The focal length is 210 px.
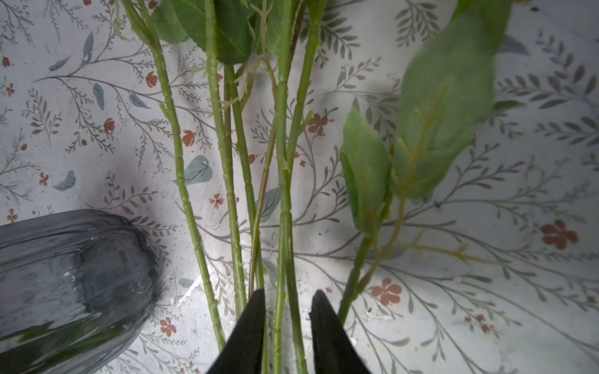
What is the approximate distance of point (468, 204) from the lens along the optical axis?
11.7 centimetres

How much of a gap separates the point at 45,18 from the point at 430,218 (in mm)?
353

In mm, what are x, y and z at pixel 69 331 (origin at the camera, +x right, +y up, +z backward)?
(-114, -73, -109)

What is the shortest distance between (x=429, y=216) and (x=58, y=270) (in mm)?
205

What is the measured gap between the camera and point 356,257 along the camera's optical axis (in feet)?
0.42

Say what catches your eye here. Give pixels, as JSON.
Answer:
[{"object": "leaf", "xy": [366, 175]}]

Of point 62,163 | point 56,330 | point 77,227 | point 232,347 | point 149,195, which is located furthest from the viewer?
point 62,163

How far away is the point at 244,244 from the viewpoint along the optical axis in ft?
0.48

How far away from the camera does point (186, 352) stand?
159 mm

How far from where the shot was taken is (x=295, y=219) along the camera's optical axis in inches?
5.49

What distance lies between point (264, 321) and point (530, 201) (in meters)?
0.15

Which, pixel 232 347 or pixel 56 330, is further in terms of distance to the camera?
pixel 56 330

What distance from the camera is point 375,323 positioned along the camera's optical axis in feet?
0.42

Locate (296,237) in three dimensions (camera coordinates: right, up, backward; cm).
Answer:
(0.5, -3.4, -13.9)

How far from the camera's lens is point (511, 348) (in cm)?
11.3

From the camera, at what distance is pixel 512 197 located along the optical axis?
11.3cm

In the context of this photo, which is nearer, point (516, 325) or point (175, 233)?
point (516, 325)

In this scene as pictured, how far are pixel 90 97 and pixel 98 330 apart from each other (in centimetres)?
17.1
